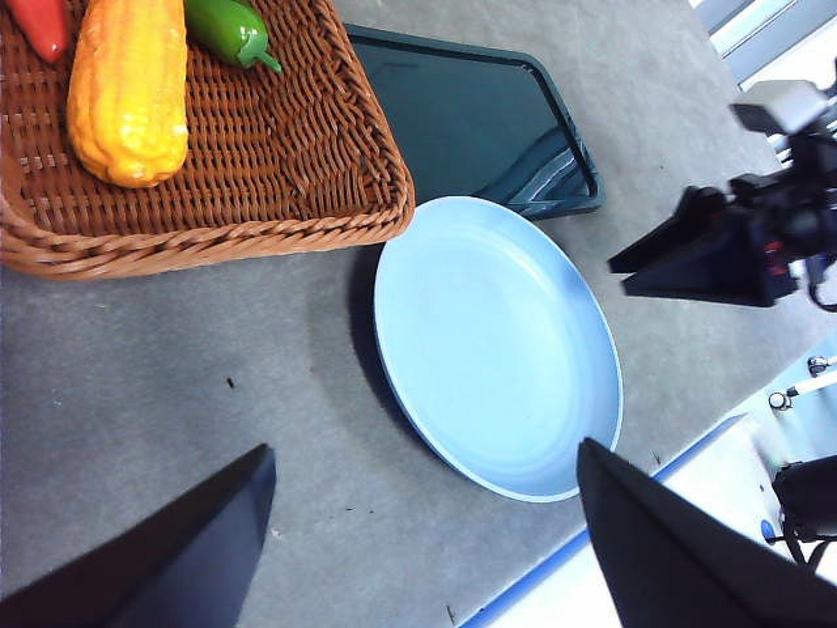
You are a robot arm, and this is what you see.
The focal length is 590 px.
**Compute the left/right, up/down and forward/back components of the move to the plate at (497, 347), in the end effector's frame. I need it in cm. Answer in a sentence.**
It's 4.5 centimeters right, 8.9 centimeters down and 26.0 centimeters forward in the gripper's frame.

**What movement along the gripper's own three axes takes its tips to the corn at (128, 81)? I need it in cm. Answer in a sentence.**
Move the gripper 12.7 centimeters left, 7.5 centimeters up and 16.5 centimeters forward.

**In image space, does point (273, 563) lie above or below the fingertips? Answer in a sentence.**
In the picture, point (273, 563) is below the fingertips.

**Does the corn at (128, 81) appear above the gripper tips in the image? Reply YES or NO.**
YES.

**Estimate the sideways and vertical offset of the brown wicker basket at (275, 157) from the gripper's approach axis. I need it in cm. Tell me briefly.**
Go 8.9 centimeters left and 3.6 centimeters up.

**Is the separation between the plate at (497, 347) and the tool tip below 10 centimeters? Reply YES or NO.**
NO

